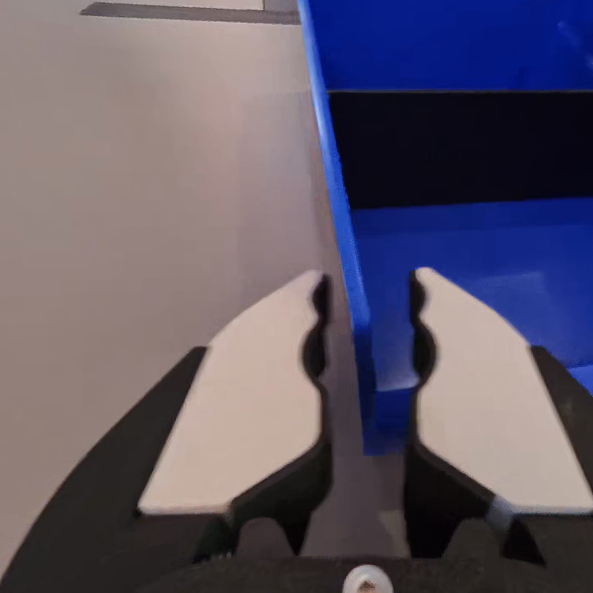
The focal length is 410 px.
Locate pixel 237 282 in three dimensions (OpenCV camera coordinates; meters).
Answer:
(-0.028, -0.007, 0.230)

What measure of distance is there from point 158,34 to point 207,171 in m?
0.177

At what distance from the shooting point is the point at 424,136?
207mm

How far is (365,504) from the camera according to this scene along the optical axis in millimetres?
164

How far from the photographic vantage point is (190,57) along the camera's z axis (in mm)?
356

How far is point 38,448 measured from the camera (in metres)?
0.189

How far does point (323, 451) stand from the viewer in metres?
0.071

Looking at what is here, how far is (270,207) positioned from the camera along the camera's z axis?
0.260 metres

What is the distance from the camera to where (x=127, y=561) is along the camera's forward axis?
60 millimetres

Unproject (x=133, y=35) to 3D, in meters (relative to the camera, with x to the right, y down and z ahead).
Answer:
(-0.127, -0.213, 0.376)

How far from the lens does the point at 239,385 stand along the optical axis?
0.086 m

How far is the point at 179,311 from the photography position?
222 mm

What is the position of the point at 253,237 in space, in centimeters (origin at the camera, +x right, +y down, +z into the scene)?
(-2.1, -3.4, 24.8)

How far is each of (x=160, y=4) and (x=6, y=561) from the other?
16.82 inches
